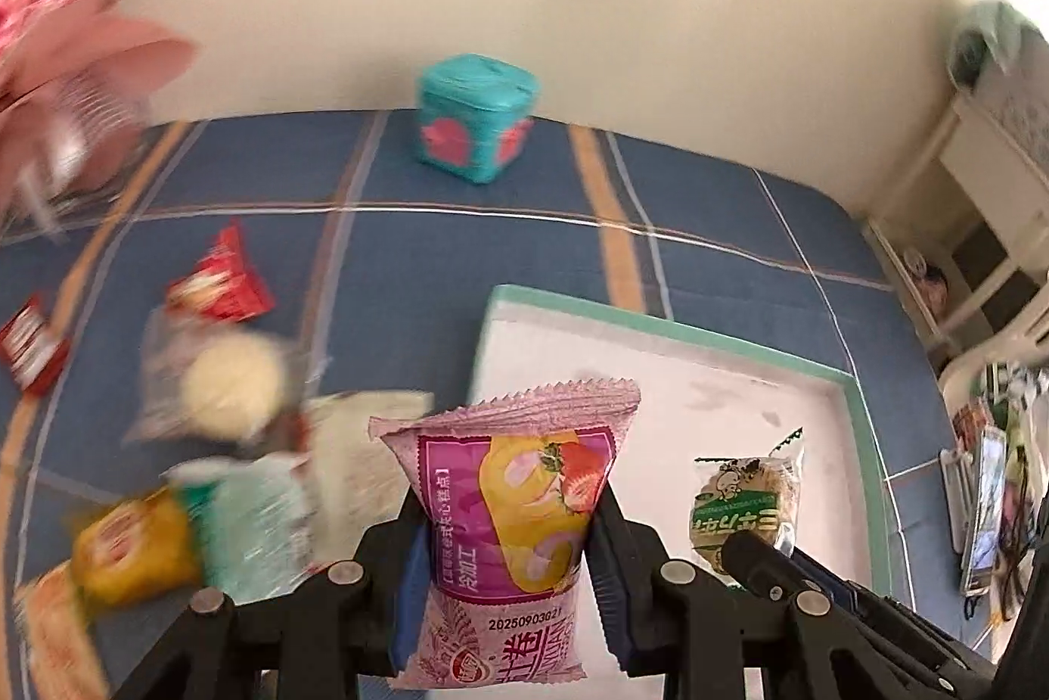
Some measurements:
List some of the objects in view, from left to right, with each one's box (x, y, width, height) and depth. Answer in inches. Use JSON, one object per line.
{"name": "red snack package", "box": [167, 222, 108, 100], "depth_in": 9.1}
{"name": "round wrapped pastry", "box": [181, 330, 107, 112], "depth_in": 7.9}
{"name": "teal plastic box", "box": [418, 54, 120, 130], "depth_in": 11.9}
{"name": "green snack package", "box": [690, 428, 113, 149], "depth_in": 6.8}

